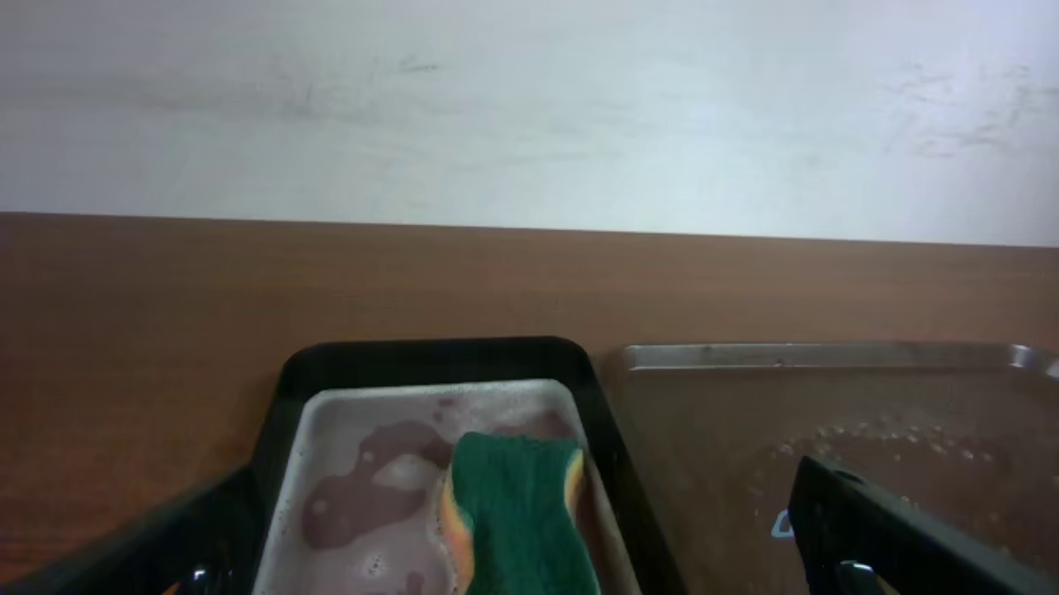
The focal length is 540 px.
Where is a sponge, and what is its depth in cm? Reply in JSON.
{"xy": [517, 473], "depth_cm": 26.8}
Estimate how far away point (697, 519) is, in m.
0.291
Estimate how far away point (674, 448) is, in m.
0.337
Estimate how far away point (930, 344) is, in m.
0.447
